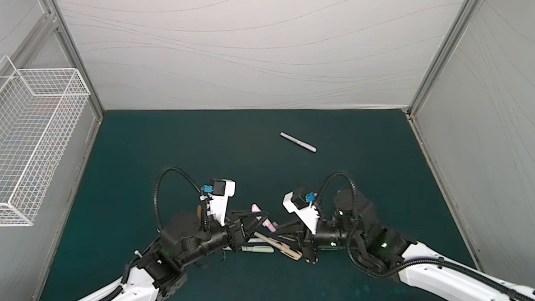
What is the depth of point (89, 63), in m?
1.098
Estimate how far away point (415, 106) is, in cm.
124.3
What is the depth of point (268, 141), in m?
1.160
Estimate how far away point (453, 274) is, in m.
0.514
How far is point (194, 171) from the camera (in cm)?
67.5
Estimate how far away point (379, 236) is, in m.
0.634
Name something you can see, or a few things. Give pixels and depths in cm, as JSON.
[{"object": "pale pink white pen", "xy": [299, 141], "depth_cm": 115.0}, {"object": "white wire basket", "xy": [2, 150], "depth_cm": 71.3}]
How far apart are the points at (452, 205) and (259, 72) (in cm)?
76.0
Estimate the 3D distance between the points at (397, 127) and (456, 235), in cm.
42.5
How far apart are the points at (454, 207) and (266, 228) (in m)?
0.688
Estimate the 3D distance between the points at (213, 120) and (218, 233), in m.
0.631
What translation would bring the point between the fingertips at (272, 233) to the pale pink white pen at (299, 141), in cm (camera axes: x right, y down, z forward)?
12.7, -20.8, 40.0
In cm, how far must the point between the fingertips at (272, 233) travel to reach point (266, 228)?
2.6
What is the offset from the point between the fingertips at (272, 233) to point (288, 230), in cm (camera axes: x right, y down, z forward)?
3.0, -1.7, -4.2
